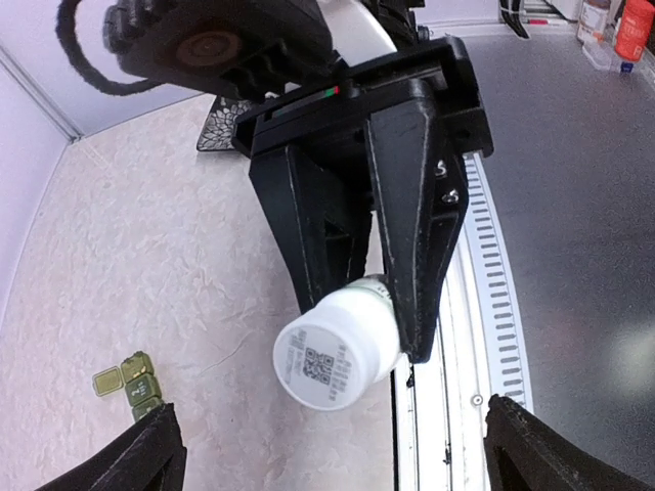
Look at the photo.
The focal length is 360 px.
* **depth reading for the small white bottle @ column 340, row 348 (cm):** 8.2
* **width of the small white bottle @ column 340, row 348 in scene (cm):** 2.4
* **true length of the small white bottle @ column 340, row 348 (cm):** 3.6
